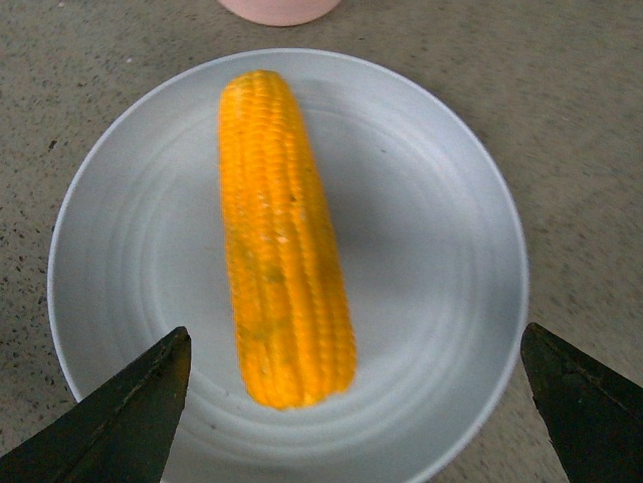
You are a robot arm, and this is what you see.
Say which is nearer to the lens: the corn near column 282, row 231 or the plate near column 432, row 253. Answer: The corn.
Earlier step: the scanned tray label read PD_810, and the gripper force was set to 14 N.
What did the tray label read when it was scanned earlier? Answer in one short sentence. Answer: The tray label read PD_810.
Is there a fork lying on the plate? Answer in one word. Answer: No
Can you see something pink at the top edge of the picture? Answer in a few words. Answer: Yes, partly in view.
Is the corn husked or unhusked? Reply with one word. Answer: Husked
